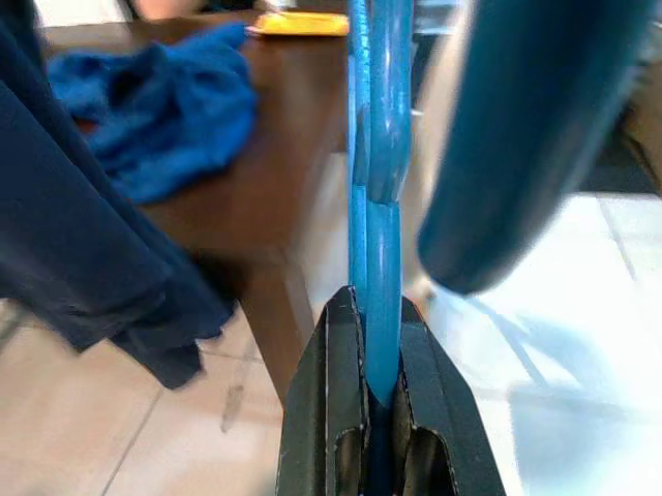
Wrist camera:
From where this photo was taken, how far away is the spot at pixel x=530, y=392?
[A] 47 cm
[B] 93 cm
B
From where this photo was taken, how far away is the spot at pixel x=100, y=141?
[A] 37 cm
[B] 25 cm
A
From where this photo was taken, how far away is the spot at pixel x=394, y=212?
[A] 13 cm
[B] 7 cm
B
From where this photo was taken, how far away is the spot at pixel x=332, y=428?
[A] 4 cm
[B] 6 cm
B
